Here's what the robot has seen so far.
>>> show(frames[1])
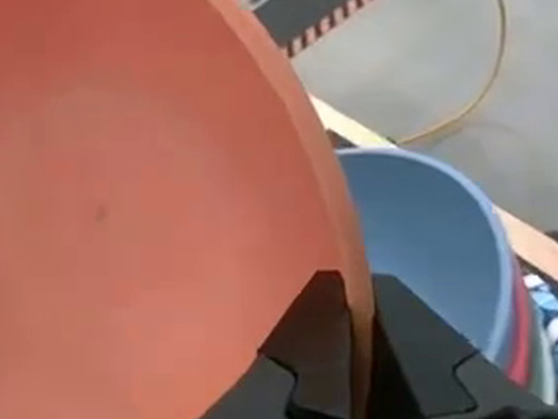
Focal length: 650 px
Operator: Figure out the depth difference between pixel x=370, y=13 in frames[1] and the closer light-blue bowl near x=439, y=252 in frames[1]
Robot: approximately 2.01 metres
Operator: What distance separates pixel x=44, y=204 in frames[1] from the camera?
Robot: approximately 0.15 metres
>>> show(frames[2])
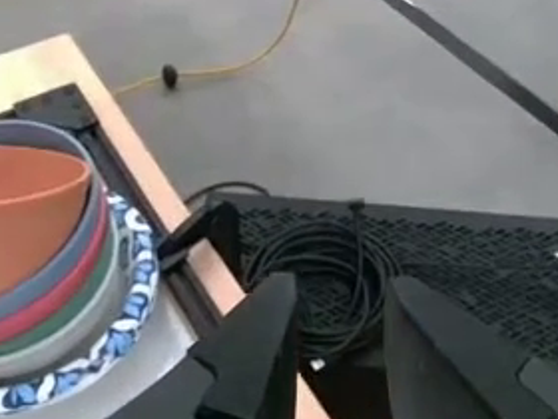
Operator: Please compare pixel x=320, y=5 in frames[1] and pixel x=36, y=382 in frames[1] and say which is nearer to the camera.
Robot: pixel x=36, y=382 in frames[1]
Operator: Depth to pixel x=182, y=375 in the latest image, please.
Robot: approximately 0.07 metres
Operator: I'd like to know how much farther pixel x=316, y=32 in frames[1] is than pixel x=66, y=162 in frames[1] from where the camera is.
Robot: approximately 2.11 metres
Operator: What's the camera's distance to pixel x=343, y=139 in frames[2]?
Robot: approximately 1.72 metres
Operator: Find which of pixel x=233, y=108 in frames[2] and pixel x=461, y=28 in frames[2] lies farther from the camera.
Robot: pixel x=461, y=28 in frames[2]
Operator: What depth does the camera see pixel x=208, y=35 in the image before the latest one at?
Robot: approximately 0.11 metres
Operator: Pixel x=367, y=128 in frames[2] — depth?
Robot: approximately 1.75 metres
